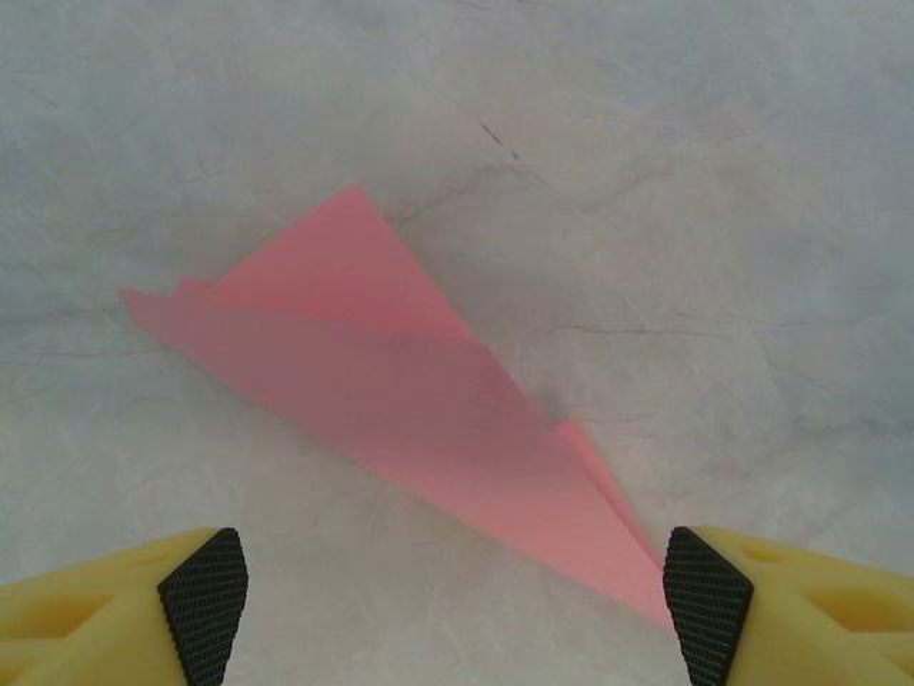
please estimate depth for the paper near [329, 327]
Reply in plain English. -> From where the picture was taken, the paper near [329, 327] is about 18.2 centimetres away.
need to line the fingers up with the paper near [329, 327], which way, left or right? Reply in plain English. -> Relative to the end effector, the paper near [329, 327] falls on the left.
